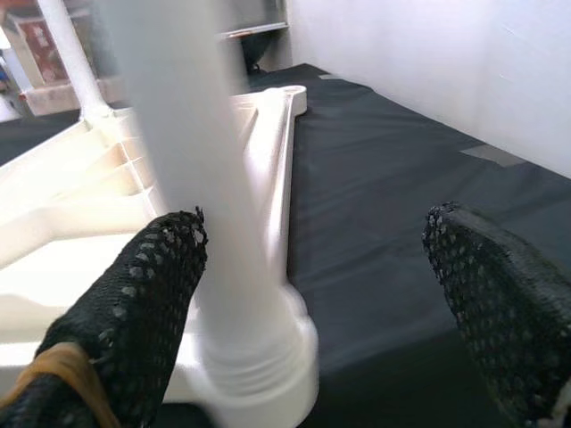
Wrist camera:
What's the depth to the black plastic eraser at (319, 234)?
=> I can't answer that: there isn't a black plastic eraser in the photo.
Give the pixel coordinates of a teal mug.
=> I don't see a teal mug.
